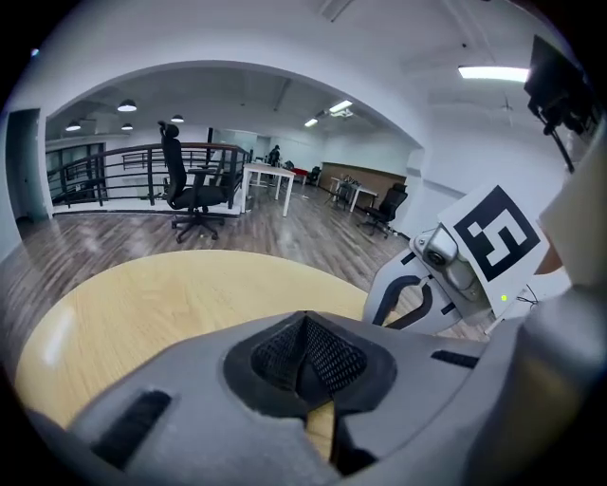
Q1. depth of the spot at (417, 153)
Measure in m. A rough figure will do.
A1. It's 2.41 meters away.

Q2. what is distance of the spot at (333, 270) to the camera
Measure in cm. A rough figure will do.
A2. Depth: 149 centimeters.

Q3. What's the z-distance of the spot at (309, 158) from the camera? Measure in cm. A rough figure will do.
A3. It's roughly 554 centimeters from the lens.

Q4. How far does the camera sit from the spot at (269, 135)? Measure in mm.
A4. Roughly 4739 millimeters from the viewpoint.

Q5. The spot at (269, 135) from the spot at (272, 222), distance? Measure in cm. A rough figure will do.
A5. Roughly 468 centimeters in a straight line.

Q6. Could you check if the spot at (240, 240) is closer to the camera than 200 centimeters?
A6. yes

